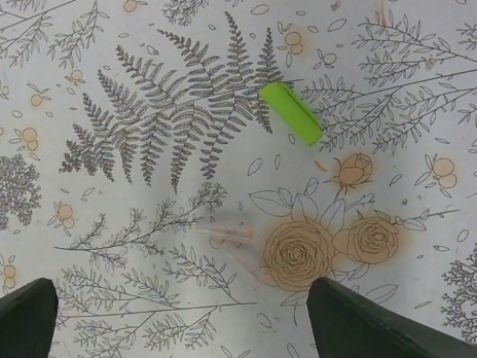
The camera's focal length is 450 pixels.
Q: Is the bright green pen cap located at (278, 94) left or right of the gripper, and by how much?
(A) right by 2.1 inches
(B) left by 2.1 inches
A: A
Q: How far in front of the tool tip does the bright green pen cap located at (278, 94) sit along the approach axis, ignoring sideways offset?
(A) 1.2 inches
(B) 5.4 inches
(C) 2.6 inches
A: B
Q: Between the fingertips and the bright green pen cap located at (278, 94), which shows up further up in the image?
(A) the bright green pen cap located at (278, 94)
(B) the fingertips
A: A
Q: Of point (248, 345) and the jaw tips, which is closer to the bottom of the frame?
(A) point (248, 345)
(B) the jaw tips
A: A
